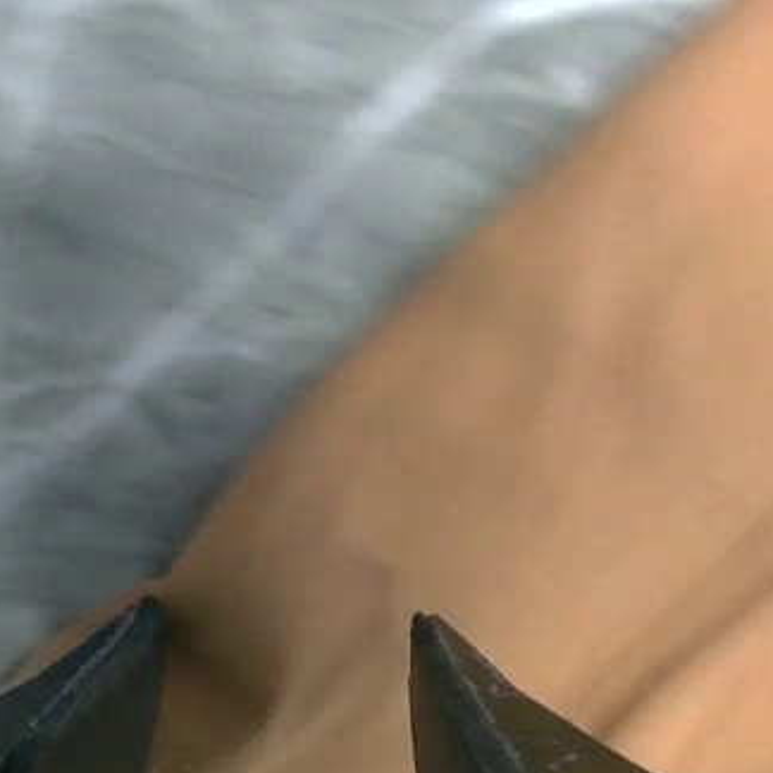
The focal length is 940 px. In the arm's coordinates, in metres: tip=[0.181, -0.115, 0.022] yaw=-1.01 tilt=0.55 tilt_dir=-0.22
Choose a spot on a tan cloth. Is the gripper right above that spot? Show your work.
Tan cloth: at (731, 416)
Where the gripper would land: (257, 588)
Gap right in the picture ≈ 0.094 m
Gap up in the picture ≈ 0.020 m
Picture right, in the arm's axes = (cos(yaw), sin(yaw)) = (cos(-1.01), sin(-1.01)) = (0.532, -0.847)
Picture up, in the arm's axes = (-sin(yaw), cos(yaw)) = (0.847, 0.532)
Move = gap right · picture right + gap up · picture up = 0.094 · (0.532, -0.847) + 0.020 · (0.847, 0.532) = (0.067, -0.069) m
New position = tip + move = (0.181, -0.115) + (0.067, -0.069) = (0.248, -0.184) m
Distance to move = √(0.067² + (-0.069)²) = 0.096 m
Lined up (within 0.02 m)? 0.096 ≥ 0.02, so no
